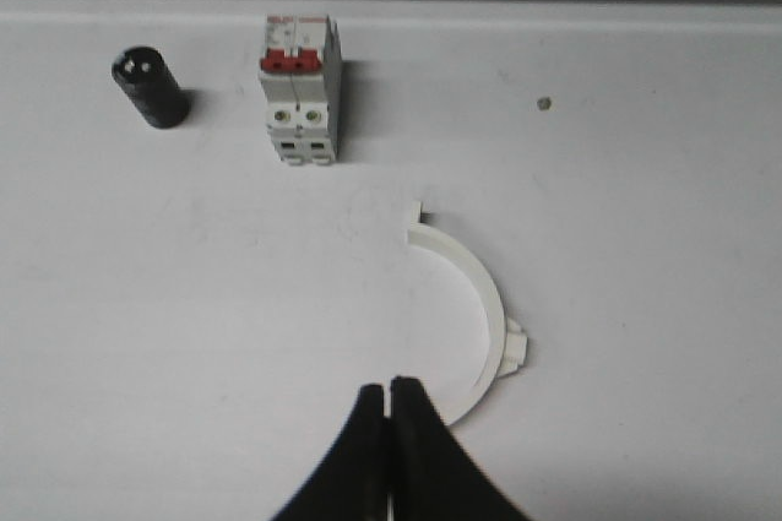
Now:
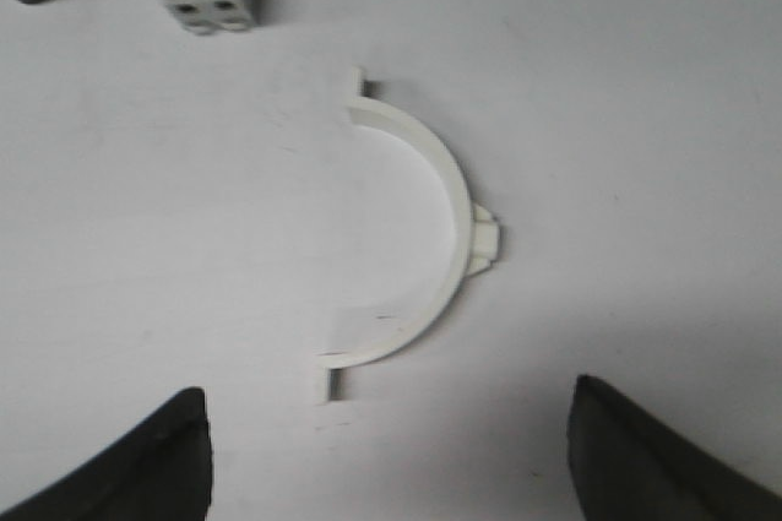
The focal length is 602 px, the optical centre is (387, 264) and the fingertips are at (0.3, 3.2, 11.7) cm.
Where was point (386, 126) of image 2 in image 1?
[436, 248]
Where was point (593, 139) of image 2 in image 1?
[606, 273]
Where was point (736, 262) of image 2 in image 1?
[726, 389]
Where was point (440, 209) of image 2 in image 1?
[477, 319]
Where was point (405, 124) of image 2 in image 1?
[452, 247]
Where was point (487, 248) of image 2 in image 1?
[516, 355]
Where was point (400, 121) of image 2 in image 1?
[448, 245]
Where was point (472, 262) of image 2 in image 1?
[503, 365]
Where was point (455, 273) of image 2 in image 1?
[488, 373]
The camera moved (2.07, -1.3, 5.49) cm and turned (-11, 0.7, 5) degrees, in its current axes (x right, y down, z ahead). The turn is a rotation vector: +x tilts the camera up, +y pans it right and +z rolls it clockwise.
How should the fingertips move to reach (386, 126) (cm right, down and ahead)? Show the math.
Match in image 1: (436, 248)
Lens distortion: small
Without the rotation = (436, 248) rotated by (11, -0.7, -5) degrees = (423, 126)
Shift in x = 423 - 386 = 37 px
Pixels from centre = 423 - 387 = 36 px
Depth = (focal length * move right - pixels from centre * move ahead) / shift = (602 * 2.07 - 36 * 5.49) / 37 = (1246.14 - 197.64) / 37 = 1048.5 / 37 = 28.3 cm
Right of the camera = (x - centre x) * depth / focal length = (386 - 387) * 28.3 / 602 = 0.0 cm
Down from the camera = (y - centre y) * depth / focal length = (126 - 264) * 28.3 / 602 = -6.5 cm
Offset = (right, down, depth) - fingertips = (0.0, -6.5, 28.3) - (0.3, 3.2, 11.7) = (-0.3, -9.7, 16.6) cm
Is that point where the fingertips would close? no
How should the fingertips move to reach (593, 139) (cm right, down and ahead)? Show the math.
Match in image 1: (606, 273)
Lens distortion: small
Without the rotation = (606, 273) rotated by (11, -0.7, -5) degrees = (597, 137)
Shift in x = 597 - 593 = 4 px, too small to triangulate
Depth ≈ 28.3 cm
Right of the camera = (x - centre x) * depth / focal length = (593 - 387) * 28.3 / 602 = 9.7 cm
Down from the camera = (y - centre y) * depth / focal length = (139 - 264) * 28.3 / 602 = -5.9 cm
Offset = (right, down, depth) - fingertips = (9.7, -5.9, 28.3) - (0.3, 3.2, 11.7) = (9.4, -9.1, 16.6) cm
Is that point where the fingertips would close? no
